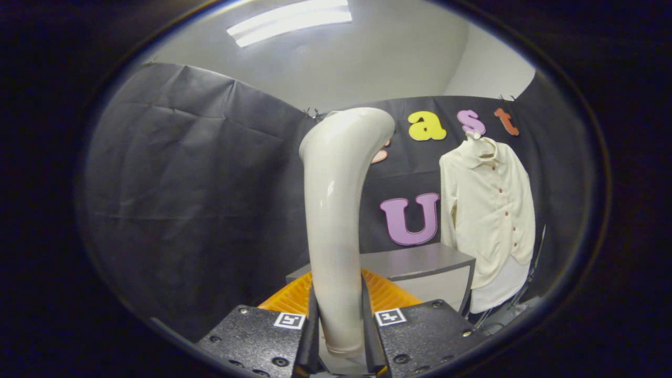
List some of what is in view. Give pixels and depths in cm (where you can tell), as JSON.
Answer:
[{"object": "hanger", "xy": [474, 135]}, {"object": "cream buttoned shirt", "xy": [488, 210]}, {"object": "garment steamer", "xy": [336, 210], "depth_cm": 10.3}, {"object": "strip light", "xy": [291, 21]}]

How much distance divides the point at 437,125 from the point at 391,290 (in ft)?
3.664

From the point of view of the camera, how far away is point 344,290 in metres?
0.094

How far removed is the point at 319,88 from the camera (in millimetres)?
1706

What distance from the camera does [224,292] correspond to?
336mm

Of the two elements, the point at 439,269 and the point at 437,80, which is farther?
the point at 437,80

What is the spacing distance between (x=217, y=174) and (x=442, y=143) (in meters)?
1.099

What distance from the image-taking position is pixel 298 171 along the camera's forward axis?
79.1 centimetres

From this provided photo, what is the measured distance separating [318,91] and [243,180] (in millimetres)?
1851

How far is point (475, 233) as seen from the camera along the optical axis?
422 mm

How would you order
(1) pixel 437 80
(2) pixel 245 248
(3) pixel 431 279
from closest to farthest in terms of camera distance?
1. (3) pixel 431 279
2. (2) pixel 245 248
3. (1) pixel 437 80

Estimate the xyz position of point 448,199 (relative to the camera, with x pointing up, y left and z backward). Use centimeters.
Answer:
(-1.5, -37.3, -50.4)

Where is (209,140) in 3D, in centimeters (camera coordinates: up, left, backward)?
(19.4, 40.1, -39.1)

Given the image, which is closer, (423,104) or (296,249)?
(296,249)

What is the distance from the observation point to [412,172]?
86.8 centimetres

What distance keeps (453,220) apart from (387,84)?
6.598 feet

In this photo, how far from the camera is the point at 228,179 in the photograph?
0.455 meters

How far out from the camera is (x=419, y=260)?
438 millimetres
